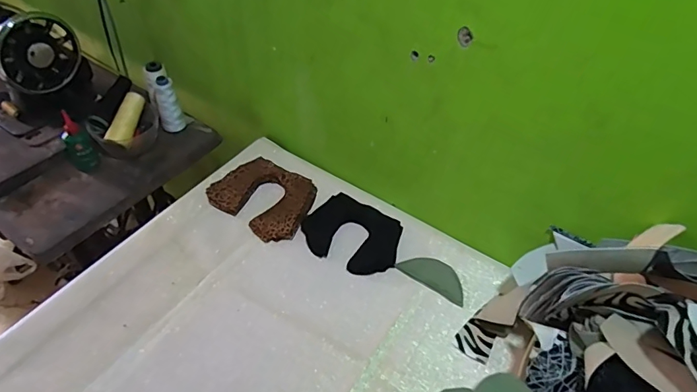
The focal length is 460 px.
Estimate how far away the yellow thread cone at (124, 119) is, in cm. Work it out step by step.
Edge pixels: (138, 93), (116, 143)
True size ≈ 10.3 cm
Apparent size = sqrt((138 - 116)^2 + (143 - 93)^2) = 55 px
Depth = focal length * true size / apparent size = 460 * 10.3 / 55 = 86.1 cm
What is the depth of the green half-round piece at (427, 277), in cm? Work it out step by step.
Edge pixels: (395, 264), (463, 305)
True size ≈ 12.5 cm
Apparent size = sqrt((463 - 395)^2 + (305 - 264)^2) = 79 px
Depth = focal length * true size / apparent size = 460 * 12.5 / 79 = 72.8 cm
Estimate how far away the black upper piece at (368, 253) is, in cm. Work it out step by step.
Edge pixels: (303, 220), (394, 266)
True size ≈ 17.1 cm
Apparent size = sqrt((394 - 303)^2 + (266 - 220)^2) = 102 px
Depth = focal length * true size / apparent size = 460 * 17.1 / 102 = 77.1 cm
